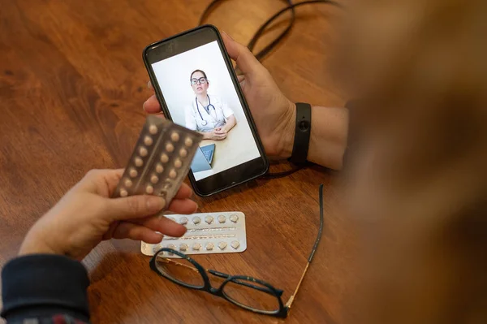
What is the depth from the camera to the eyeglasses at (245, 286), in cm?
41.4
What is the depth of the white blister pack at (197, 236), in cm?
45.0
